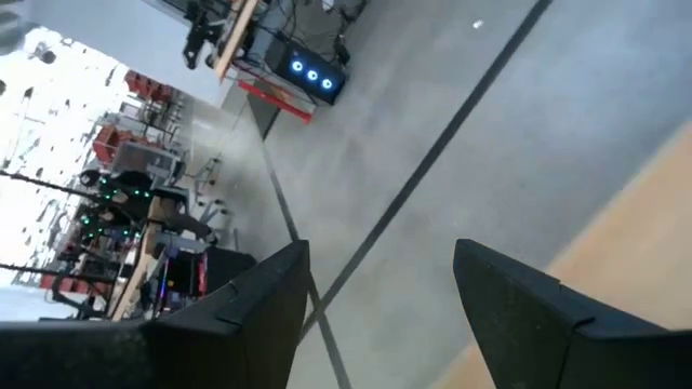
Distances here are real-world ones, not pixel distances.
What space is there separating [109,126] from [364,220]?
14.083ft

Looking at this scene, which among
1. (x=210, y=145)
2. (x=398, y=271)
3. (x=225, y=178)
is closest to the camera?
(x=398, y=271)

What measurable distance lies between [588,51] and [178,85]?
477.9cm

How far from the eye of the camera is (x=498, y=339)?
8.0 centimetres

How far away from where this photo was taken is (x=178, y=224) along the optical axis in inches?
122.30

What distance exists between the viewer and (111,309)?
2616mm

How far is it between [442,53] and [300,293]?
6.104 ft

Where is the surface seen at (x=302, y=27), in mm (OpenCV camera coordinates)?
(-406, -1485, 3028)

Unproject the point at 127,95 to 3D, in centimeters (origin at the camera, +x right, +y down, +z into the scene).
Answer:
(-294.4, -136.1, 459.7)

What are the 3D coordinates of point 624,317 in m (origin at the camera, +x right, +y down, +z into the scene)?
(0.048, 0.021, 0.060)

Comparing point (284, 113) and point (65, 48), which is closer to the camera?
point (284, 113)

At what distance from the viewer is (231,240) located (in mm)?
3243

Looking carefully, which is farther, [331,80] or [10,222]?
[10,222]

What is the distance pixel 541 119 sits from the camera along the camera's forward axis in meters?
1.205

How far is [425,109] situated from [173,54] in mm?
4044

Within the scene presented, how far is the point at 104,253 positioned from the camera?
3.078 m

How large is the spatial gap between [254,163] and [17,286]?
2.482m

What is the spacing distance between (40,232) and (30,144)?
1210mm

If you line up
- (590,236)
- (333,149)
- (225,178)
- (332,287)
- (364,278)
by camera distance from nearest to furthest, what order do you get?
(590,236)
(364,278)
(332,287)
(333,149)
(225,178)

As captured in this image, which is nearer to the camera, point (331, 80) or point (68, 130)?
point (331, 80)

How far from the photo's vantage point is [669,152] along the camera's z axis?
0.126 meters

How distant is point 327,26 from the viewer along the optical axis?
2.802m

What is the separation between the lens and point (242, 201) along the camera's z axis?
3332mm
